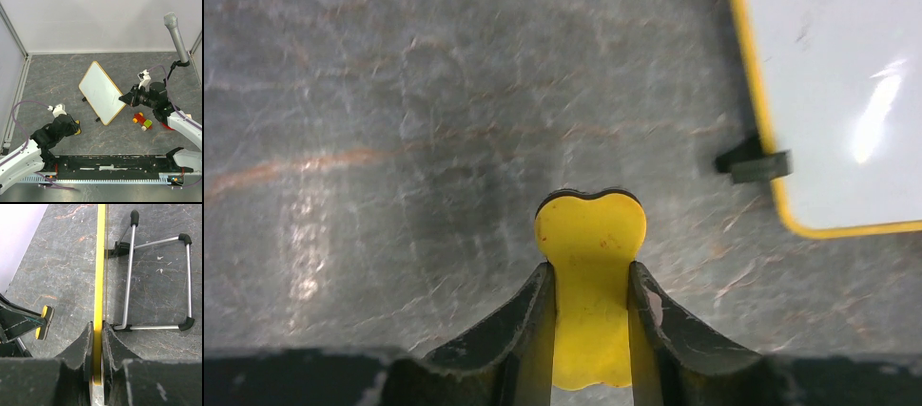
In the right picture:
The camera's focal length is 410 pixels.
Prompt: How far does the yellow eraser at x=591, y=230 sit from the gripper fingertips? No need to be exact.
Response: The yellow eraser at x=591, y=230 is 2 centimetres away.

